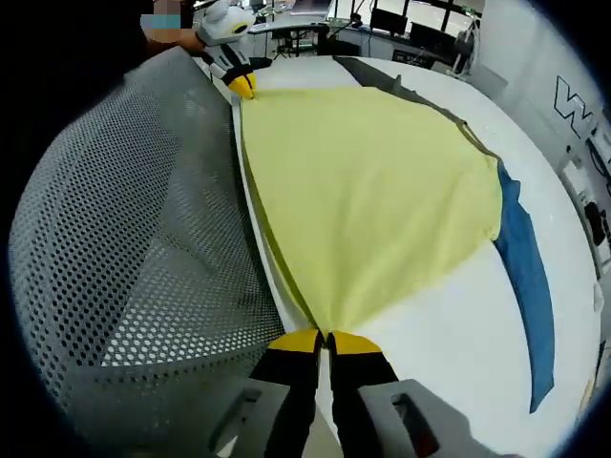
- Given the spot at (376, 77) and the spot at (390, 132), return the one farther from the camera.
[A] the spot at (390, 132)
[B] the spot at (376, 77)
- [B] the spot at (376, 77)
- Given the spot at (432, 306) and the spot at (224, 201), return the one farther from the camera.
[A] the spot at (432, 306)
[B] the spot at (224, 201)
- [B] the spot at (224, 201)
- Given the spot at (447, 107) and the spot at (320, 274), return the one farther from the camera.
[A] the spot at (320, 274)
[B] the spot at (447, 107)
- [B] the spot at (447, 107)
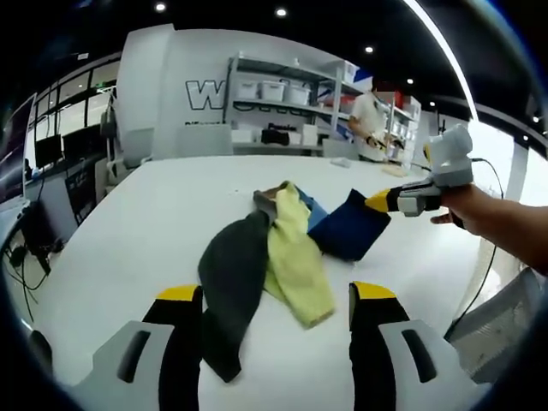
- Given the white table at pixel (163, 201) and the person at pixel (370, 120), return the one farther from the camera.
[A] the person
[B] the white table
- [A] the person
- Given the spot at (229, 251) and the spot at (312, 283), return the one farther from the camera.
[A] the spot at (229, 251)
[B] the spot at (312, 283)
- [A] the spot at (229, 251)
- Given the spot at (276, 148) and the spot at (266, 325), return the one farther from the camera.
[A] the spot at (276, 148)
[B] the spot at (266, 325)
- [A] the spot at (276, 148)
